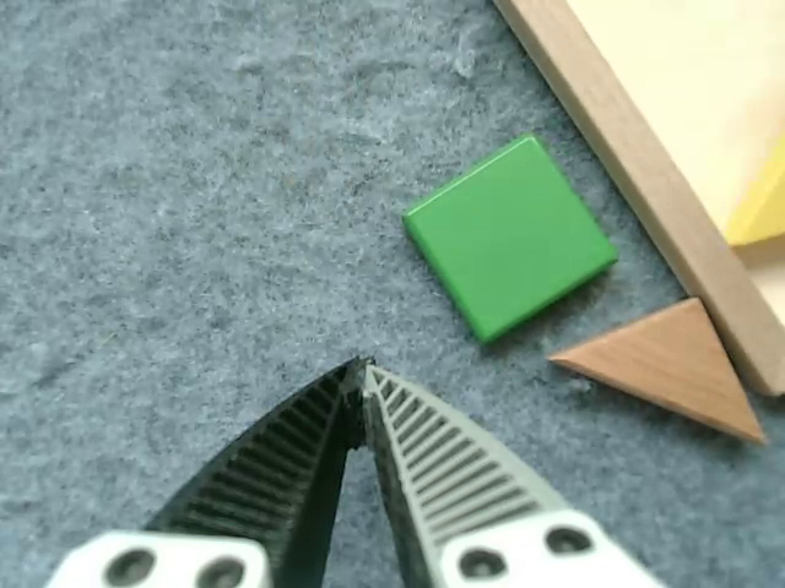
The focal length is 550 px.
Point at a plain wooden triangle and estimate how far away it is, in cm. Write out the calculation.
Position in the image: (669, 368)
Opposite edges: (654, 403), (696, 299)
Apparent span = √((696 - 654)² + (403 - 299)²) = 112 px
True span ≈ 2.4 cm
Depth = focal length × true span / apparent span = 550 × 2.4 / 112 = 11.8 cm
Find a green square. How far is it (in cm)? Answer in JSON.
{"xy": [508, 234], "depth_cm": 12.2}
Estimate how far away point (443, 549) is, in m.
0.075
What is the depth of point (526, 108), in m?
0.132
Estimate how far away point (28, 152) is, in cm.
14.4
